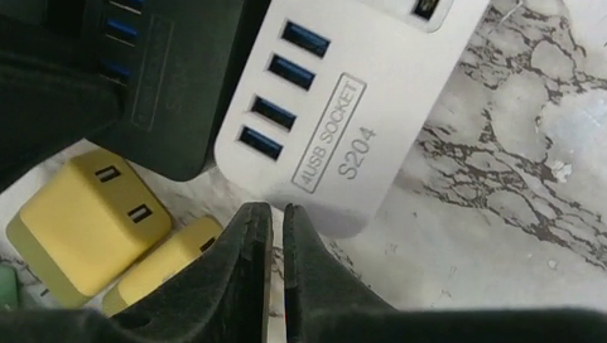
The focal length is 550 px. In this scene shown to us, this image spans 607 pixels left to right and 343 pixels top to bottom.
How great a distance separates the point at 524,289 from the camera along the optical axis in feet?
0.558

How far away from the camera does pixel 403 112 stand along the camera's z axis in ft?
0.444

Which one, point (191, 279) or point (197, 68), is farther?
point (197, 68)

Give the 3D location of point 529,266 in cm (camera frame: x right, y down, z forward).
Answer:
(6.8, 2.9, 16.8)

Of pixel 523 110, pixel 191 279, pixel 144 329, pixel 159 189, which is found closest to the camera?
pixel 144 329

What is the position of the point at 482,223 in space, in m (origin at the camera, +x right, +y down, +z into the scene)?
(0.054, 0.016, 0.168)

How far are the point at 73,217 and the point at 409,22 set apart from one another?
12.7 cm

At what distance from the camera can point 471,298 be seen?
176 mm

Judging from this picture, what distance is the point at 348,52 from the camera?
0.135 m

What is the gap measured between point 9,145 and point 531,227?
147 mm

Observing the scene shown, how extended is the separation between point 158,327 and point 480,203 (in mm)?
121

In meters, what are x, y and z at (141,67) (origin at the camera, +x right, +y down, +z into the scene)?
(-0.045, -0.029, 0.151)

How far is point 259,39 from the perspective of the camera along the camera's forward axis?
0.463 feet

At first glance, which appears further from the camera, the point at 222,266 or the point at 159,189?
the point at 159,189

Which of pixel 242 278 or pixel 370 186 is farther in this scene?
pixel 370 186

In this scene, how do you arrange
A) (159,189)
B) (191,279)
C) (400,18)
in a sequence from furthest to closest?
(159,189) > (400,18) > (191,279)

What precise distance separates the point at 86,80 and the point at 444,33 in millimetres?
94

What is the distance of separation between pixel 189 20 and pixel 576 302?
0.139 metres

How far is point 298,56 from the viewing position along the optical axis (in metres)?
0.139

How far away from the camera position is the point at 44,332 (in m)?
0.034

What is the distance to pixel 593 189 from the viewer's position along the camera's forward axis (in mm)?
156

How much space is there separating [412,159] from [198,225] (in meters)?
0.076

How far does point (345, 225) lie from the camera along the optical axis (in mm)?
149
